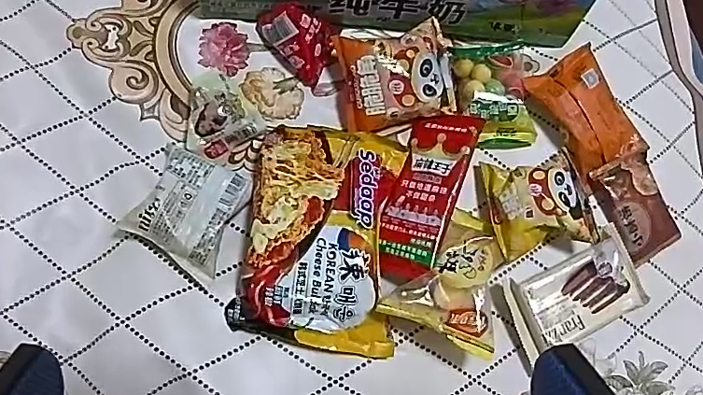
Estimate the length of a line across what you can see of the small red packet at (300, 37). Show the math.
True span ≈ 6.5 cm
Edge pixels: (270, 7), (327, 65)
Apparent span = √((327 − 270)² + (65 − 7)²) = 81 px
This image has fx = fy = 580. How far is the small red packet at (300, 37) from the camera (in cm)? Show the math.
Depth = focal length × true span / apparent span = 580 × 6.5 / 81 = 46.5 cm
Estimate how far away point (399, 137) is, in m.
0.44
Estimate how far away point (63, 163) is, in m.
0.42
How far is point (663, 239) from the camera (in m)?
0.43
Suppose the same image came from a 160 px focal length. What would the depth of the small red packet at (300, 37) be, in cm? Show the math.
Depth = focal length × true span / apparent span = 160 × 6.5 / 81 = 12.8 cm
